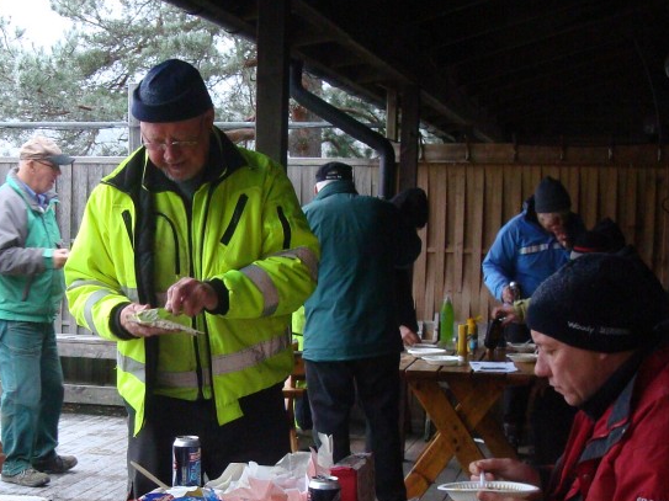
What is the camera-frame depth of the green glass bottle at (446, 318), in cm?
746.9
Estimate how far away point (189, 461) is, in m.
2.797
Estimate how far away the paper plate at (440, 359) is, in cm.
608.8
